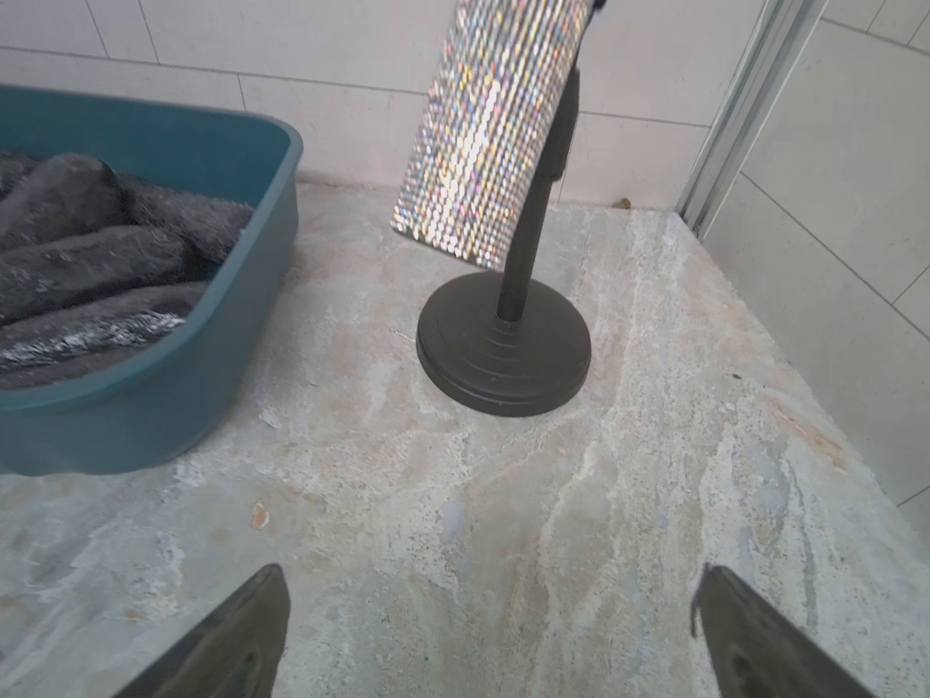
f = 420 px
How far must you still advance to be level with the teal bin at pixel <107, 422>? 6 cm
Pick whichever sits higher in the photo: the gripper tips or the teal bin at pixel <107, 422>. The teal bin at pixel <107, 422>
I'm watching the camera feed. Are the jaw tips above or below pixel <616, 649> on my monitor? Above
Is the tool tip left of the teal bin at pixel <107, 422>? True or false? False
